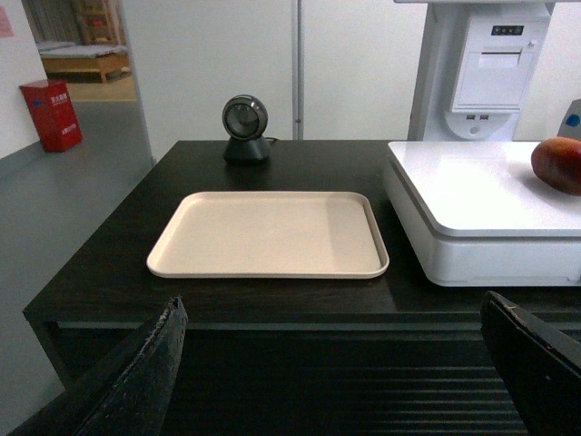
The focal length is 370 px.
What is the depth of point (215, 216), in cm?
56.6
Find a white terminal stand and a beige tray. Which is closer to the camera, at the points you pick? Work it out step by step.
White terminal stand: at (505, 245), depth: about 37.3 cm
Beige tray: at (300, 235), depth: about 51.5 cm
Comparison: 37.3 < 51.5
Closer to the camera: white terminal stand
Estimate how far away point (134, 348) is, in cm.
7.7
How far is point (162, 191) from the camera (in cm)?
65.0
